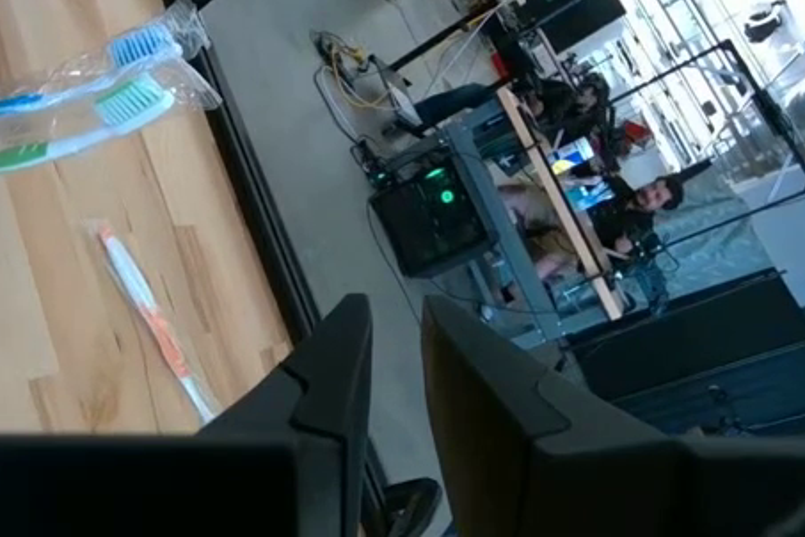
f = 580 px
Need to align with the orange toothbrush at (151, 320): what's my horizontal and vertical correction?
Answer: 144 millimeters to the left / 153 millimeters down
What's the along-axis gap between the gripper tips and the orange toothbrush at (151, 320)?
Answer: About 257 millimeters
